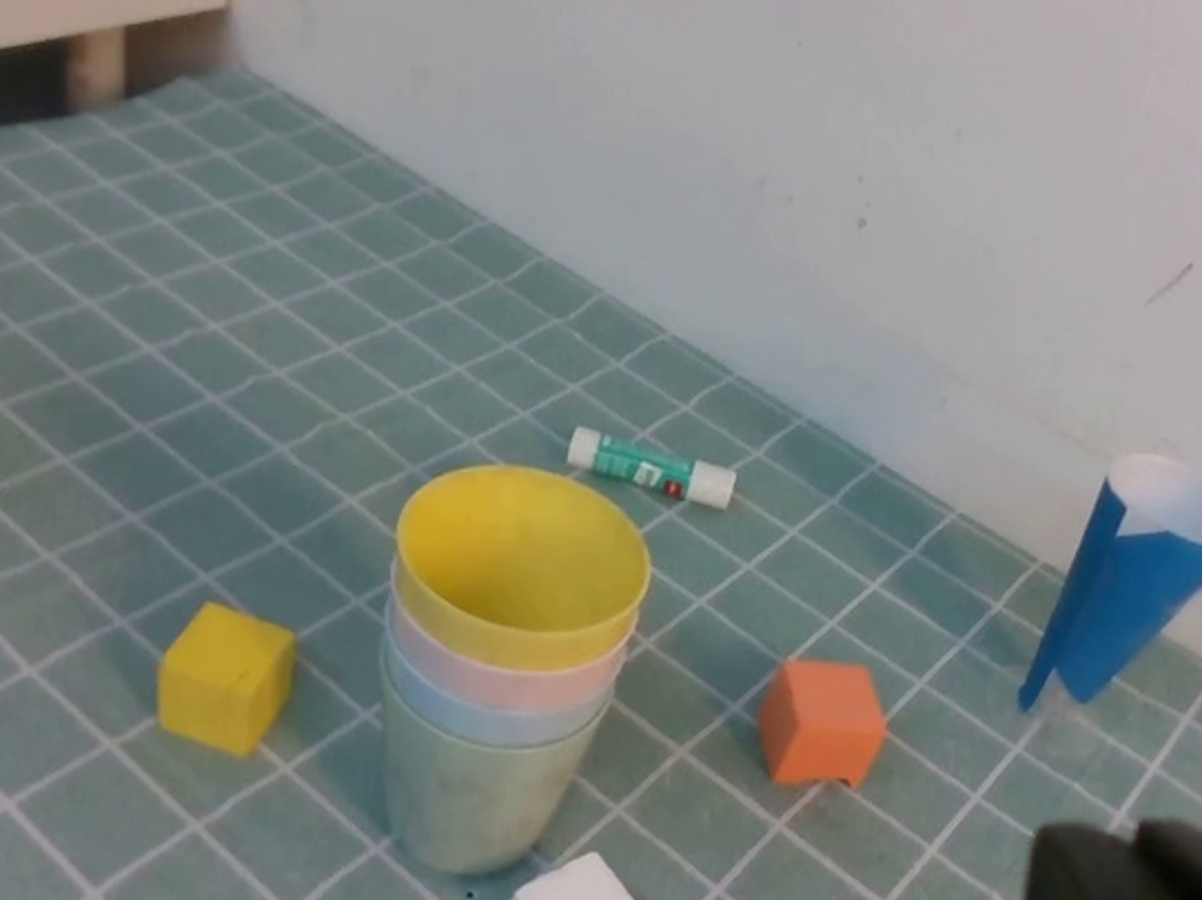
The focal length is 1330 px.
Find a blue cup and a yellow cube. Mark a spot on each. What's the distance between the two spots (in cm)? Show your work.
Blue cup: at (1165, 528), depth ≈ 50.3 cm
Yellow cube: at (225, 675), depth ≈ 48.8 cm
Gap in the image plane ≈ 35.1 cm
Depth gap = 50.3 − 48.8 = 1.5 cm
Straight-line distance = √(gap in the image plane² + depth gap²) = √(35.1² + 1.5²) = 35.1 cm
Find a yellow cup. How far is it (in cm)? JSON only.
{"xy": [520, 568], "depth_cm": 44.0}
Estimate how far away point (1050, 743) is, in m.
0.591
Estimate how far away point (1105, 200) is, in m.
0.560
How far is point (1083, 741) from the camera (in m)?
0.596
